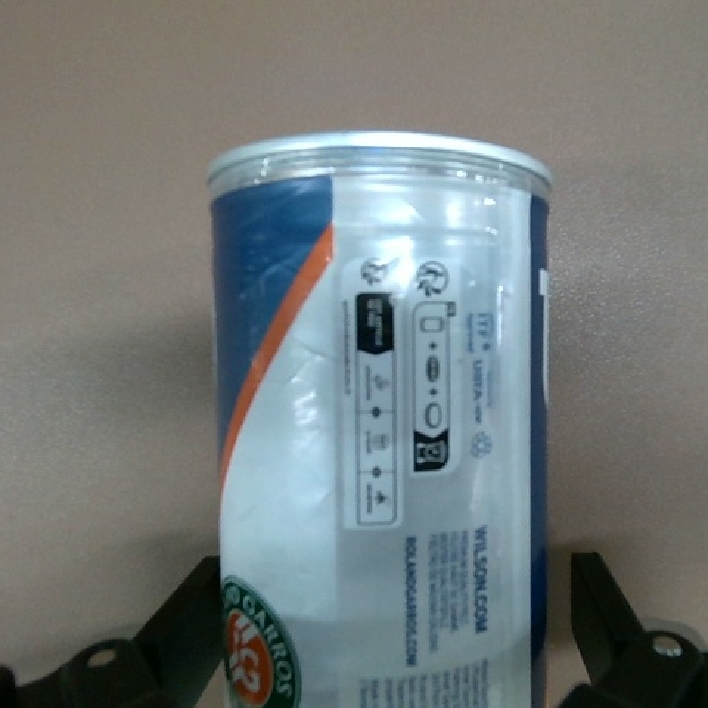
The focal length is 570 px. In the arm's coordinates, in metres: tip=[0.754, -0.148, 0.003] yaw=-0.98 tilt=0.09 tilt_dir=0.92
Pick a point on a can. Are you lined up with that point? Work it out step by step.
Can: at (385, 382)
Where the gripper would land: (403, 564)
Offset right in the image ≈ 0.003 m
Offset up in the image ≈ 0.057 m
Image right, in the arm's axes = (cos(yaw), sin(yaw)) = (cos(-0.98), sin(-0.98)) = (0.557, -0.830)
Image up, in the arm's axes = (-sin(yaw), cos(yaw)) = (0.830, 0.557)
Move = offset right · image right + offset up · image up = 0.003 · (0.557, -0.830) + 0.057 · (0.830, 0.557) = (0.049, 0.029) m
Target = tip + move = (0.754, -0.148) + (0.049, 0.029) = (0.803, -0.119) m
Distance to move = √(0.049² + 0.029²) = 0.057 m
Lined up (within 0.02 m)? 0.057 ≥ 0.02, so no
